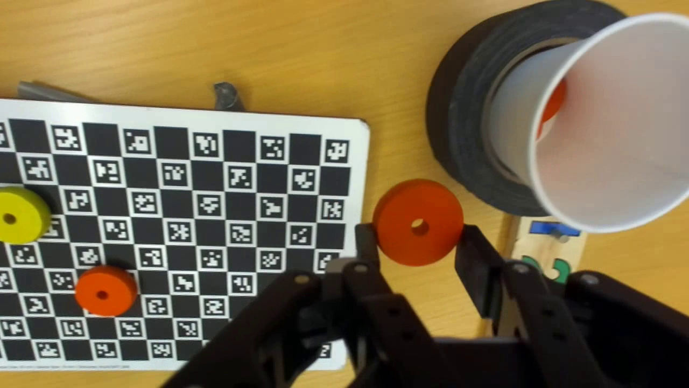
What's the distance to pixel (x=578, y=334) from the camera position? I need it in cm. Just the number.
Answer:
8.9
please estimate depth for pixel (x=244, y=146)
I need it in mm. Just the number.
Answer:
242
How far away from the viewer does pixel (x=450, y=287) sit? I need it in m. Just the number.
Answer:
0.307
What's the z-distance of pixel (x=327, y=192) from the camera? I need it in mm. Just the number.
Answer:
257
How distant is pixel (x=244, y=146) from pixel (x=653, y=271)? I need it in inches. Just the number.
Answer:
13.1
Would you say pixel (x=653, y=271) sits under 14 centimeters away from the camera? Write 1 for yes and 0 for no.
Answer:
0
